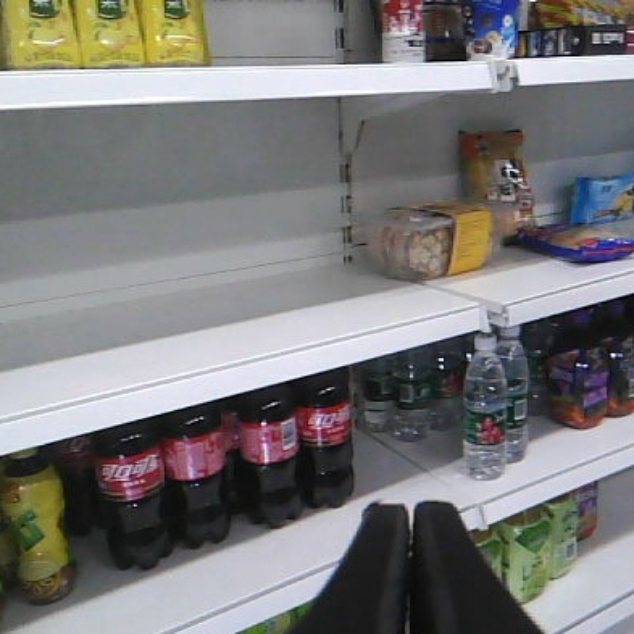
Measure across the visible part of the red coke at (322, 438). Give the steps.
Real size ≈ 7.1 cm
Endpoints: (299, 439), (350, 437)
Size in the image = √((350 − 299)² + (439 − 437)²) = 51 px
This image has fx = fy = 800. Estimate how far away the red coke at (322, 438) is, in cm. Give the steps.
Distance from the camera = focal length × real size / size in the image = 800 × 7.1 / 51 = 111.4 cm
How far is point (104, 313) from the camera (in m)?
1.041
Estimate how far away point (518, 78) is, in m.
0.944
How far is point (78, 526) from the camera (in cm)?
103.7
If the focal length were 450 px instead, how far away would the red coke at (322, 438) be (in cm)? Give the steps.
Distance from the camera = focal length × real size / size in the image = 450 × 7.1 / 51 = 62.6 cm
